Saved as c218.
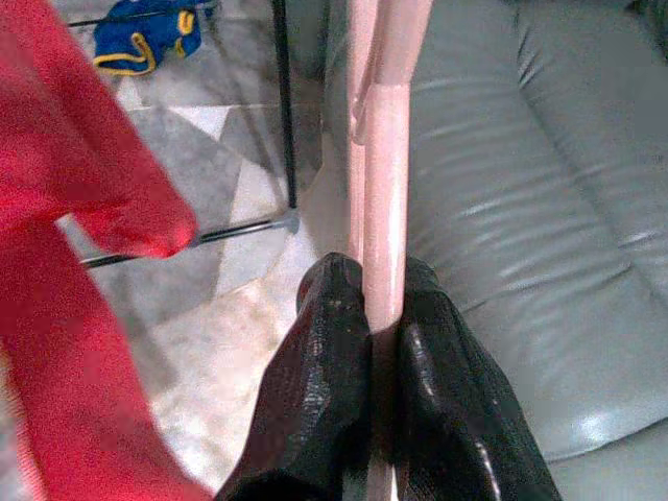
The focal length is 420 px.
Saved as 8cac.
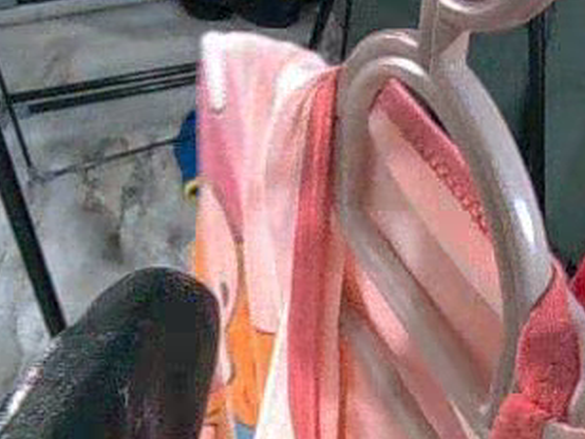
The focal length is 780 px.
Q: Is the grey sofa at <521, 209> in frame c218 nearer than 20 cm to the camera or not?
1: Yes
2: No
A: 2
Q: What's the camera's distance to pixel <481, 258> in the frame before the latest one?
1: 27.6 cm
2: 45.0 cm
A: 2
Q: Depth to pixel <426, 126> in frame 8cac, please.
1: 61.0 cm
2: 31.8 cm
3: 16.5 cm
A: 3
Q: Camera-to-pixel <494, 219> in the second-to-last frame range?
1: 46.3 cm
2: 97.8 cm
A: 1
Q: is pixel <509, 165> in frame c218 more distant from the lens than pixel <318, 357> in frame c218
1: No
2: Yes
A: 2
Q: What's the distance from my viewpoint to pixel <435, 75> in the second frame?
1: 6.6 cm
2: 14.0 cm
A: 2
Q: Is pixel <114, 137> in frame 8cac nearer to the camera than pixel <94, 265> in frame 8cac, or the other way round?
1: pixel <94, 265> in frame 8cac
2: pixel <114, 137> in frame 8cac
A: 1
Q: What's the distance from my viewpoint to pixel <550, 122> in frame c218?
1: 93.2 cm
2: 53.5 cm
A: 2
